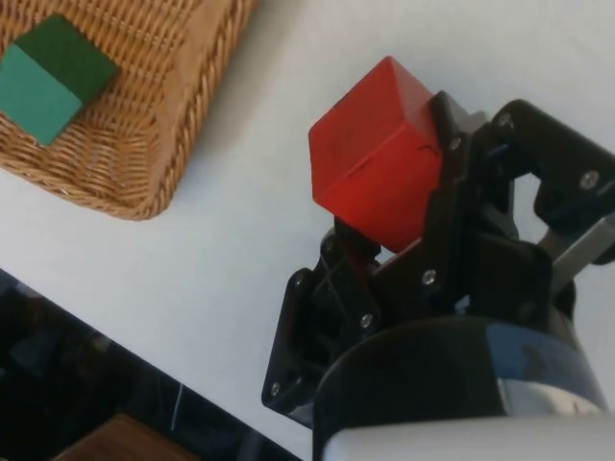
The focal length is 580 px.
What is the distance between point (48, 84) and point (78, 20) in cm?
5.5

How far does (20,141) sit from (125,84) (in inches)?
3.34

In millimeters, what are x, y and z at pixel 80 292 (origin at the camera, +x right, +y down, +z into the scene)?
(-226, 51, 580)

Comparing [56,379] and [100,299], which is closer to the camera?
[100,299]

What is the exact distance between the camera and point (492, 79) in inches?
14.23

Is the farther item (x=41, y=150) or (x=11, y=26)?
(x=41, y=150)

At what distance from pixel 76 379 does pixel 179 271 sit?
5.316 ft

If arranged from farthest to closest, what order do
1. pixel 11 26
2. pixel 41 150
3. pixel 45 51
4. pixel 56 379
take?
pixel 56 379, pixel 41 150, pixel 11 26, pixel 45 51

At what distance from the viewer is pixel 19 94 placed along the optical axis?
35.3 cm

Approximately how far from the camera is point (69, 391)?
194.9 cm

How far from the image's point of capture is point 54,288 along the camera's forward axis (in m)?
0.584

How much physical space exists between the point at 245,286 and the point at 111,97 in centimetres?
20.1

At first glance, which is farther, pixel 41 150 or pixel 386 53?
pixel 41 150

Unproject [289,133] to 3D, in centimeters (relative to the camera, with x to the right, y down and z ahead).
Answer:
(-1.4, -7.6, 41.4)

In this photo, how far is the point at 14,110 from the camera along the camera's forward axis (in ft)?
1.188

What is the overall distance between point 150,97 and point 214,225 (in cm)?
12.3

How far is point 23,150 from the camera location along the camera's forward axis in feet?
1.329

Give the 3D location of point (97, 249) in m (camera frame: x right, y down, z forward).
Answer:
(-0.192, 0.007, 0.533)

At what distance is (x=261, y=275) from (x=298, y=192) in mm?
100

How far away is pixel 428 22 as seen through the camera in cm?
34.7

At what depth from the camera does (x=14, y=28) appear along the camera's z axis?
385 millimetres

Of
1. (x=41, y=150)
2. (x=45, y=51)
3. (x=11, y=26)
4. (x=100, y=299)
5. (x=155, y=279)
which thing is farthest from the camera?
(x=100, y=299)

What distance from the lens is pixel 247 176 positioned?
0.445m
